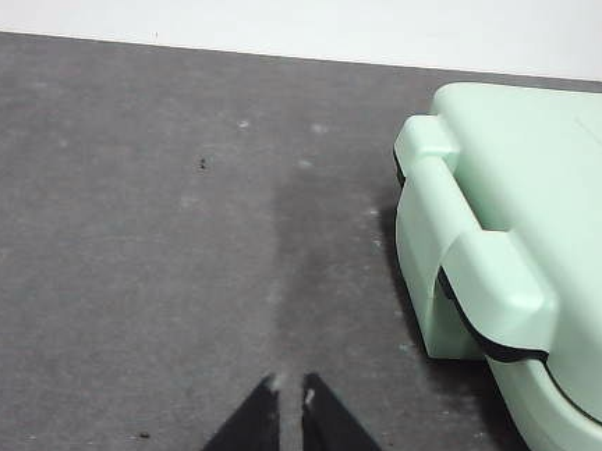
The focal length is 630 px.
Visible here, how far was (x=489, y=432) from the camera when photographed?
0.271 meters

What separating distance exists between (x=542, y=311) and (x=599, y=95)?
0.227 meters

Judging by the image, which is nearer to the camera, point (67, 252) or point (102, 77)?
point (67, 252)

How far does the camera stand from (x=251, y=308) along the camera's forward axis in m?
0.325

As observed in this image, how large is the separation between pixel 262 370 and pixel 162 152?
0.232m

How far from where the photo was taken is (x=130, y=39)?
68.2 centimetres

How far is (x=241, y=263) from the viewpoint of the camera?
1.172 feet

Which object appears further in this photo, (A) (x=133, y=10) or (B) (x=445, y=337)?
(A) (x=133, y=10)

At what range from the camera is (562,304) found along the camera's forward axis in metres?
0.217

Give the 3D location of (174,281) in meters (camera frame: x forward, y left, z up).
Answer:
(0.337, 0.068, -0.030)

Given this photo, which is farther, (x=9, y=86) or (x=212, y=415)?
(x=9, y=86)

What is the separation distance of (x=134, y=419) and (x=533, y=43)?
62.9 cm

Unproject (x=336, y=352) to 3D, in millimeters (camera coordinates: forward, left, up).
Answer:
(303, -17, -62)

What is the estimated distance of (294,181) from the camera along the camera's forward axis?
0.449m

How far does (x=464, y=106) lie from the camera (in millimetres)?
356

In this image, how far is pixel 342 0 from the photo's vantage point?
0.676 metres

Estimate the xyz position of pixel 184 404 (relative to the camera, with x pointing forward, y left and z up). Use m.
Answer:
(0.267, 0.050, -0.076)

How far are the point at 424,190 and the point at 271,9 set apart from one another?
43.5 cm

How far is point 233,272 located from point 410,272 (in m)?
0.097

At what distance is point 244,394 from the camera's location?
27.6 centimetres

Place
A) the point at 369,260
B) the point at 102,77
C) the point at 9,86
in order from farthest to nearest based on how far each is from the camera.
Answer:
the point at 102,77, the point at 9,86, the point at 369,260

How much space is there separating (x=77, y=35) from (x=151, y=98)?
181mm

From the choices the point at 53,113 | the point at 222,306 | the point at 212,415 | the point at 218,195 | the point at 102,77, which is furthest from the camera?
the point at 102,77
